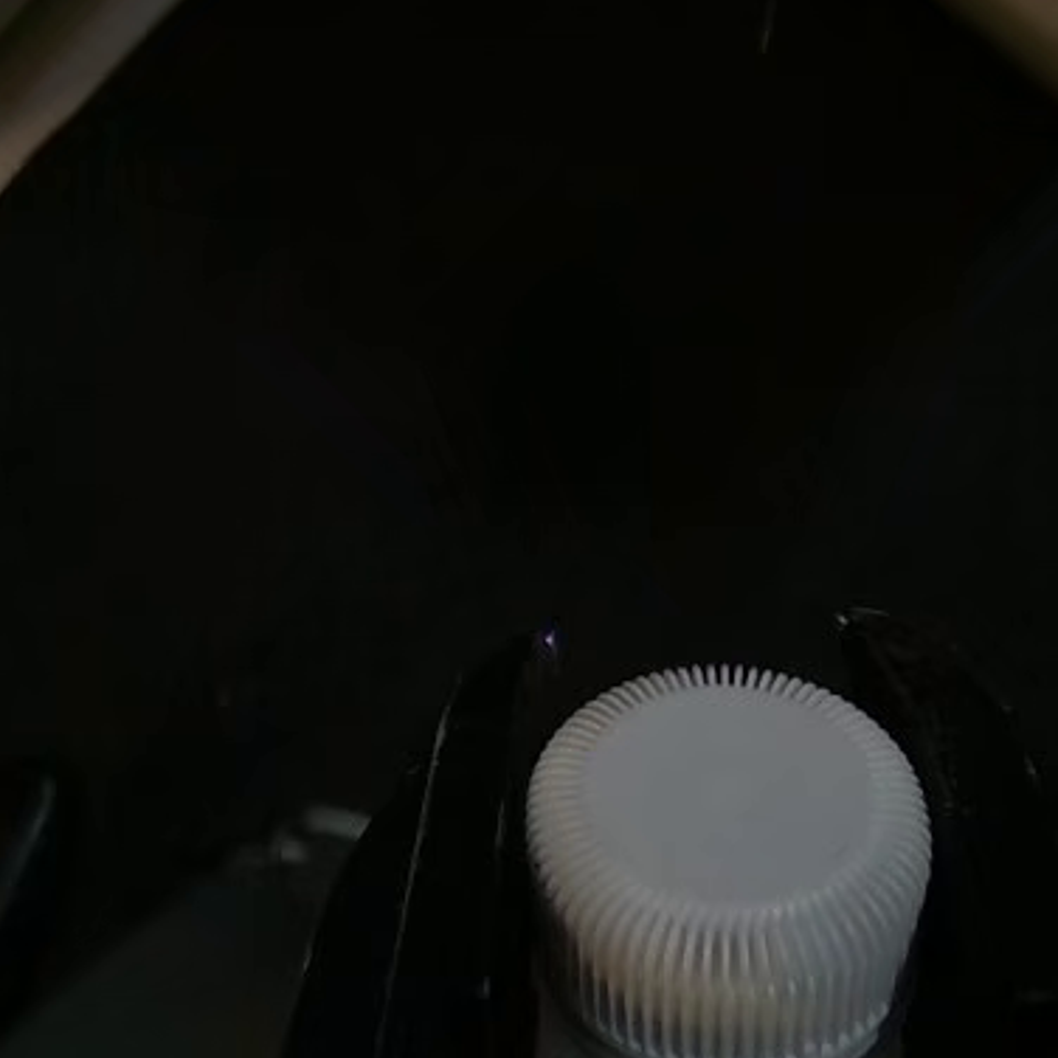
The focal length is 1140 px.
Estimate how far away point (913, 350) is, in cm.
66.0
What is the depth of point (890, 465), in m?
0.658
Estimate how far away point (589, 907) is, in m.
0.069
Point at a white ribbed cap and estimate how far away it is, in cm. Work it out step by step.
Pixel: (724, 817)
Edge pixels: (540, 901), (927, 866)
Apparent size = √((927 - 540)² + (901 - 866)²) = 389 px
Actual size ≈ 2.4 cm
Distance = focal length · actual size / apparent size = 1140 · 2.4 / 389 = 7.0 cm
